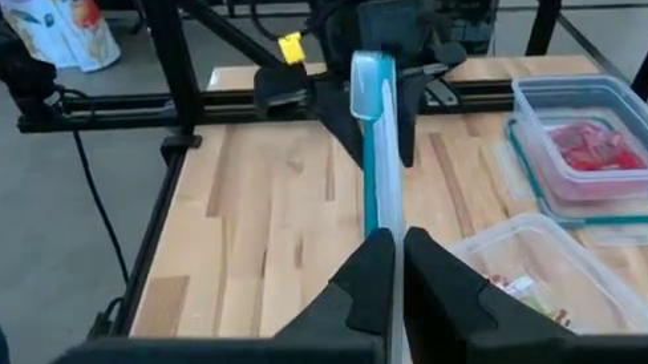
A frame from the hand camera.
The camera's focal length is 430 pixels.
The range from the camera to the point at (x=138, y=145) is 184 centimetres.
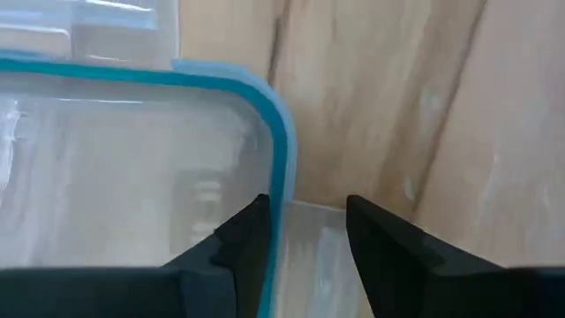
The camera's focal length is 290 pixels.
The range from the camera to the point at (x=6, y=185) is 10 centimetres.
